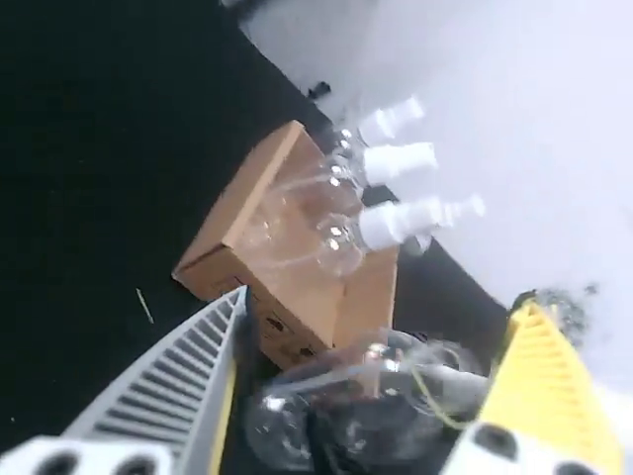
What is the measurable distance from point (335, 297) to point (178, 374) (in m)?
0.305

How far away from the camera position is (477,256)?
96.7cm

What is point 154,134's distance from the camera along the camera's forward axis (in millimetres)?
311

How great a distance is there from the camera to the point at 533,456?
0.071m

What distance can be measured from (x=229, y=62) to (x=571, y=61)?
0.839 metres

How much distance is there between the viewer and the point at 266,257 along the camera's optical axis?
1.122 feet

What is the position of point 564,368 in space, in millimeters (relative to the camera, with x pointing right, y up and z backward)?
(55, -29, -96)

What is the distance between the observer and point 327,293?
38.6 centimetres

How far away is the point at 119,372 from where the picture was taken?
225 mm

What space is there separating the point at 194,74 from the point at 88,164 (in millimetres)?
147

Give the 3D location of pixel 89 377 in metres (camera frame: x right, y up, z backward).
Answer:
(-0.103, -0.069, -0.214)

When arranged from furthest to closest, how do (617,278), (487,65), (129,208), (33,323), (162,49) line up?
(487,65), (617,278), (162,49), (129,208), (33,323)

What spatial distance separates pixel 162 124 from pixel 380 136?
0.153m

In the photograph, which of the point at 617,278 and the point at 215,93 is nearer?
the point at 215,93

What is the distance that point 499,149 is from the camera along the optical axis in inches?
39.36

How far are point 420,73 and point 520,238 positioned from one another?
1.708ft

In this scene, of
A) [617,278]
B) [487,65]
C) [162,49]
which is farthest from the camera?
[487,65]

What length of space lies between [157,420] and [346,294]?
32.2cm

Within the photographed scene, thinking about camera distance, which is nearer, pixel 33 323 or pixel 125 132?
pixel 33 323

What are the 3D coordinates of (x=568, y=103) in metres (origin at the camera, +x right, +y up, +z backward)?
(0.538, 0.264, -0.928)

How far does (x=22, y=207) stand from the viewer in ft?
0.731

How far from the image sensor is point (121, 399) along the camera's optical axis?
0.084 metres

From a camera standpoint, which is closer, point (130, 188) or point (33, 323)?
point (33, 323)
